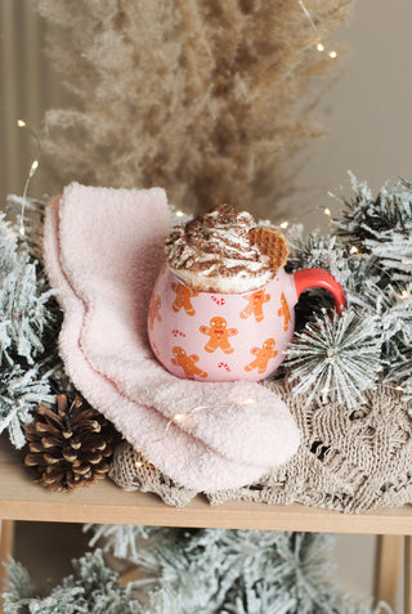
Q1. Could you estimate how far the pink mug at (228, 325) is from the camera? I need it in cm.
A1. 59.4

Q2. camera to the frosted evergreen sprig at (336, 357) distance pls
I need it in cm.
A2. 59.7

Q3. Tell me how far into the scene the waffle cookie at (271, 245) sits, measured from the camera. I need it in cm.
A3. 60.0

